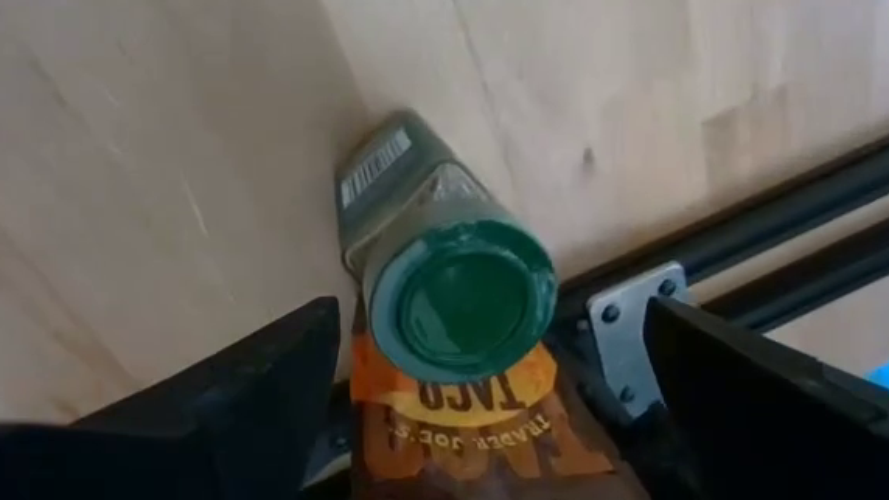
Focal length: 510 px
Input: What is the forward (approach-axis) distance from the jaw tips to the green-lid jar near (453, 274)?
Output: That'd be 0.3 inches.
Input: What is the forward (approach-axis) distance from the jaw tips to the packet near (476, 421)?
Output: That'd be 1.1 inches.
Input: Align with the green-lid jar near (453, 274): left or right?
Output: left
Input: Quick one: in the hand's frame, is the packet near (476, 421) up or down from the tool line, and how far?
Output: Go 2.0 inches down.
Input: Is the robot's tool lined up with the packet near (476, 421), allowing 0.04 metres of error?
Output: no
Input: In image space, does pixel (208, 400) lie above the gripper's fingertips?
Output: No.
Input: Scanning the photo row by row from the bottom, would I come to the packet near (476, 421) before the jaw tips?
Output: Yes.
